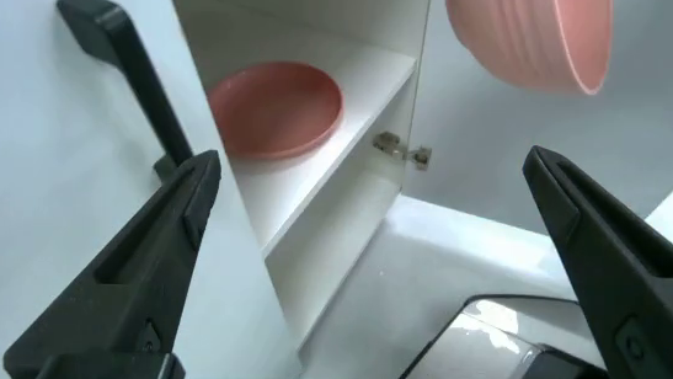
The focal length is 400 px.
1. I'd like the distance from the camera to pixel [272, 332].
Roughly 33.8 cm from the viewpoint.
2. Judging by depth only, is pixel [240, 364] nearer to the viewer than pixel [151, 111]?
no
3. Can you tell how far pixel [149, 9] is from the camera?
About 11.6 cm from the camera.
